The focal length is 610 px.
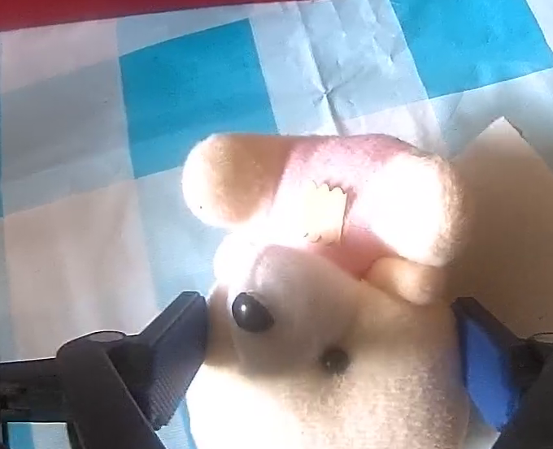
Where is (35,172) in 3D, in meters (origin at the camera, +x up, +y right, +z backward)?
(0.019, -0.094, -0.224)

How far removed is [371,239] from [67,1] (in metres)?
0.171

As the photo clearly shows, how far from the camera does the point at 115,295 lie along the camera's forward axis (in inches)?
8.08

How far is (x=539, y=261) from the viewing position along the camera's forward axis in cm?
17.9

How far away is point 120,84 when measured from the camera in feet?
0.760

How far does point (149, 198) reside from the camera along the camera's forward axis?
215 millimetres

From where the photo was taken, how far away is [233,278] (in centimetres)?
13.4

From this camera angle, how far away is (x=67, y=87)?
235mm

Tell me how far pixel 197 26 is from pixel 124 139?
0.055 m

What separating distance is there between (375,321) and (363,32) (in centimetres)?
13.3

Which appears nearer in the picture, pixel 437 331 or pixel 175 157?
pixel 437 331

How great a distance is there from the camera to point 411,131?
211 mm

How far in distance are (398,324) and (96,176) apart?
0.444ft

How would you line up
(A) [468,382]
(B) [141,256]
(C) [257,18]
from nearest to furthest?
1. (A) [468,382]
2. (B) [141,256]
3. (C) [257,18]

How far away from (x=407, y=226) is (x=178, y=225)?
0.101m

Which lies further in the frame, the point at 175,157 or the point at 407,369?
the point at 175,157

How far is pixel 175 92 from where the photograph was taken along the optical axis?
227 millimetres

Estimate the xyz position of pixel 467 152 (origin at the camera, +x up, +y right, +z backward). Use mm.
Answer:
(24, 65, -202)

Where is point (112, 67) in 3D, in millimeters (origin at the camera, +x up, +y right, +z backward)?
(62, -67, -235)

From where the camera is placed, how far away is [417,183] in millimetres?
131

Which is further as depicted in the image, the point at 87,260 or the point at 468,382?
the point at 87,260

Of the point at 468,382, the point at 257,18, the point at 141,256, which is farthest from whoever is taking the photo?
the point at 257,18
